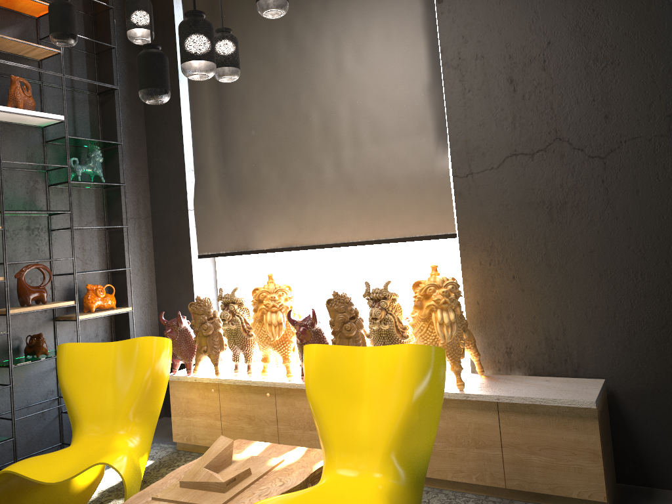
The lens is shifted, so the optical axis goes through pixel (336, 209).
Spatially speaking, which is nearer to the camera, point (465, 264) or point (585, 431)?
point (585, 431)

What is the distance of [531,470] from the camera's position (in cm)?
277

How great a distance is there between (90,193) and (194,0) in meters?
3.08

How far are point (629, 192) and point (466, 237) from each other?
87 centimetres

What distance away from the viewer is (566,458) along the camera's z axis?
8.84ft

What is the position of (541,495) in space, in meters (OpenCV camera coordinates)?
(0.98, 1.36, 2.78)

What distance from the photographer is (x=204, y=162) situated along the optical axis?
184 inches

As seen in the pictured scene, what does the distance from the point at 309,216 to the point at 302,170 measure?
0.34 meters

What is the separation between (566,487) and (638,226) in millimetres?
1305

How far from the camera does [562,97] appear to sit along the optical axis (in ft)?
10.1

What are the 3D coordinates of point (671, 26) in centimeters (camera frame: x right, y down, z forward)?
(129, -71, 224)

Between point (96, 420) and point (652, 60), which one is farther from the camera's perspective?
point (96, 420)

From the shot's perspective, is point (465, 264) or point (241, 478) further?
point (465, 264)

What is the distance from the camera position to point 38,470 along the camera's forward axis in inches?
107

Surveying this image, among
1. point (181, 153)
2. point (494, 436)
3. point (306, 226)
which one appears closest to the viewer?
point (494, 436)

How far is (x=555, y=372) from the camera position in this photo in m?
3.09

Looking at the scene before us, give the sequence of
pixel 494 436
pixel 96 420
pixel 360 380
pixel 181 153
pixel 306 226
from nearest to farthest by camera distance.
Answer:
pixel 360 380, pixel 494 436, pixel 96 420, pixel 306 226, pixel 181 153

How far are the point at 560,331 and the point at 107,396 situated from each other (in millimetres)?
2513

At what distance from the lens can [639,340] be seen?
2894mm

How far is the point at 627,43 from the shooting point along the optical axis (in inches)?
115

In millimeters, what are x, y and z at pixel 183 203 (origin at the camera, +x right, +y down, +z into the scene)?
(-1258, -51, 4786)

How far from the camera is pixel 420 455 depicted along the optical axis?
93.2 inches

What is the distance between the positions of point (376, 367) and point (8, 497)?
1899 mm
